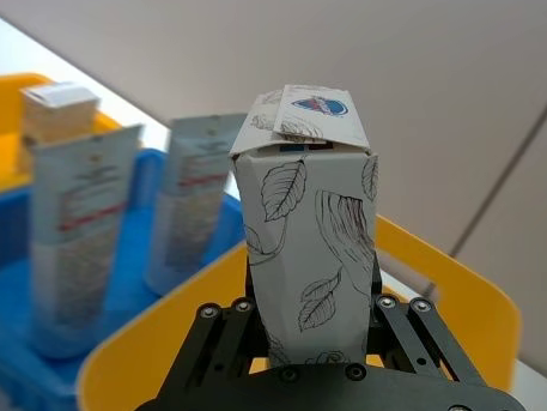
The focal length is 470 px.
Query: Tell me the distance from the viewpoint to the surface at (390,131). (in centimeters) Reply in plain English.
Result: From where the picture was taken, the surface at (390,131) is about 51.6cm away.
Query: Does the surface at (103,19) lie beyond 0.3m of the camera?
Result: yep
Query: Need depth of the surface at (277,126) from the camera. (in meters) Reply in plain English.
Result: The surface at (277,126) has a depth from the camera of 0.122m.
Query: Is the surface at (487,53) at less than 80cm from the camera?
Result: yep
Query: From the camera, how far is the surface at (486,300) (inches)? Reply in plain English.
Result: Measured from the camera, the surface at (486,300) is 13.0in away.
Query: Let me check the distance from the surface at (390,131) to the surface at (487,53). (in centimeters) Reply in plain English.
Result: The straight-line distance between the surface at (390,131) and the surface at (487,53) is 12.5cm.
